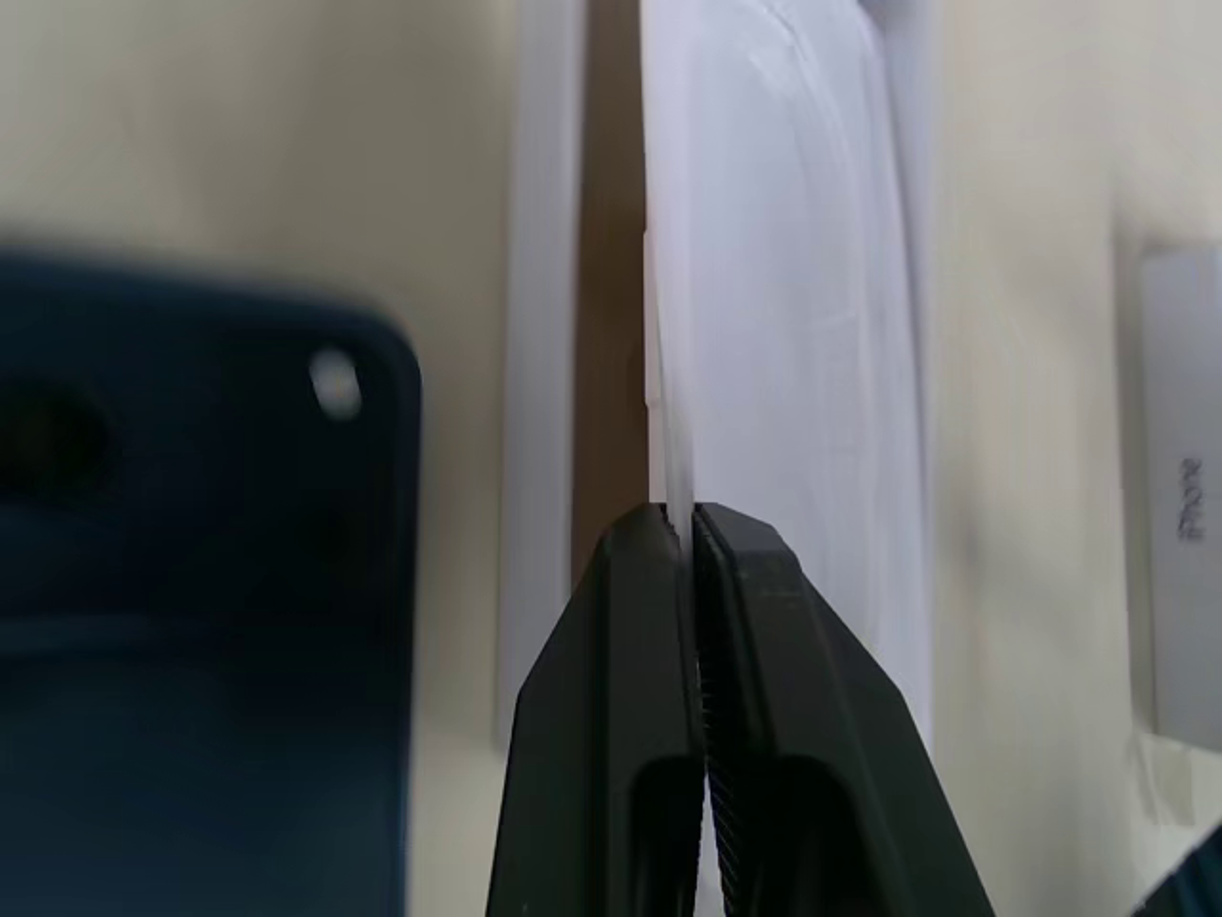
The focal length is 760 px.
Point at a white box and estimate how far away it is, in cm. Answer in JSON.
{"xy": [1177, 300], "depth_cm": 27.2}
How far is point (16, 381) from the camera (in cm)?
8.6
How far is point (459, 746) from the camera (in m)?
0.124
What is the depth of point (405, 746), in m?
0.116
